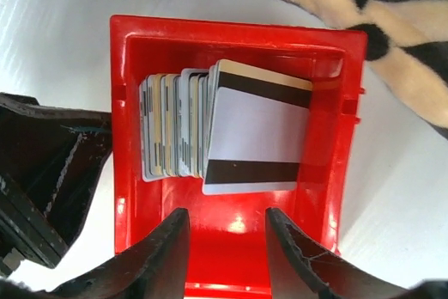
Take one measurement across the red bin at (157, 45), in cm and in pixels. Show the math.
Real span ≈ 11.7 cm
Edges: (114, 153), (346, 168)
Span in the image = sqrt((346 - 114)^2 + (168 - 153)^2) = 232 px
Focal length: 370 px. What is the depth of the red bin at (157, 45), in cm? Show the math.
Distance = focal length * real span / span in the image = 370 * 11.7 / 232 = 18.7 cm
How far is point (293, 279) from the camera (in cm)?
8.2
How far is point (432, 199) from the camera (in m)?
0.271
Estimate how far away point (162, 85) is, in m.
0.184
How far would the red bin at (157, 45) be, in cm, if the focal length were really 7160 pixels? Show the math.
Distance = focal length * real span / span in the image = 7160 * 11.7 / 232 = 361.1 cm
